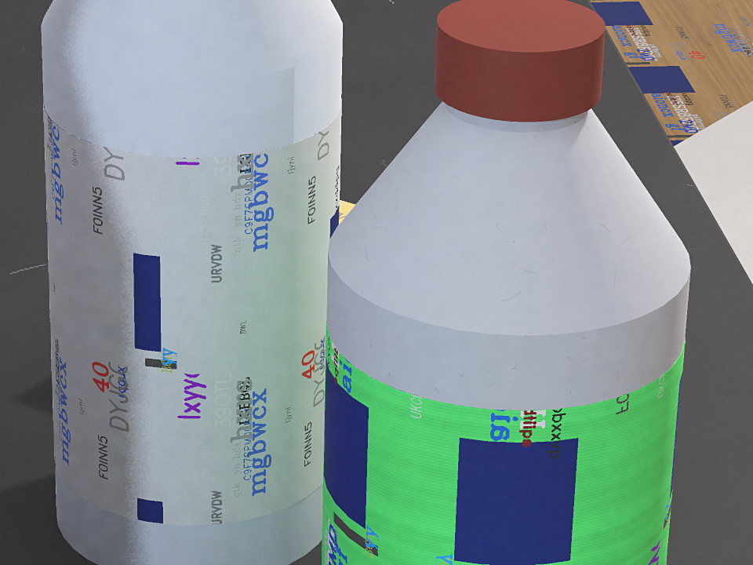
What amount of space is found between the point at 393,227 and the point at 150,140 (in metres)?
0.079

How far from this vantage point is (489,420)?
46.8 centimetres

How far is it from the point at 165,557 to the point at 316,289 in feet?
0.223

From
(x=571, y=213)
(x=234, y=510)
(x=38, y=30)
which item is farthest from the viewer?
(x=38, y=30)

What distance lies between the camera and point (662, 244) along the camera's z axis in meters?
0.479

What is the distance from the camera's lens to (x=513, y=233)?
463mm

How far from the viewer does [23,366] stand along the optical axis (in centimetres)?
66.8

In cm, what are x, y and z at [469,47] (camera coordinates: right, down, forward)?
(1.6, -4.1, 46.1)

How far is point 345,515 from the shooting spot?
1.627ft

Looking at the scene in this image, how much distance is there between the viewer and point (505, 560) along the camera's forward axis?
1.576 feet

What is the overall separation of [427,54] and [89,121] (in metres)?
0.346

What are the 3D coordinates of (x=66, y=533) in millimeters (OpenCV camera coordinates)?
(-69, 56, 592)

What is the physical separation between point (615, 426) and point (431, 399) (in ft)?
0.111

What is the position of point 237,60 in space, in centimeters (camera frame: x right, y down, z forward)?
(-2.8, -4.4, 52.9)

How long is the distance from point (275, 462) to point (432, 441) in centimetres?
10.4

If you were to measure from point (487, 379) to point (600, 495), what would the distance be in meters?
0.034

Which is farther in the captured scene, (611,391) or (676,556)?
(676,556)

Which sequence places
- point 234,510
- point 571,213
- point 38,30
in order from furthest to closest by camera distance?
1. point 38,30
2. point 234,510
3. point 571,213

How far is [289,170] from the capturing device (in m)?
0.544

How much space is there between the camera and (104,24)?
0.532m

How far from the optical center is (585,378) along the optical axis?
1.532 ft

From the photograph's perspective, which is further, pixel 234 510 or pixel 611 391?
pixel 234 510
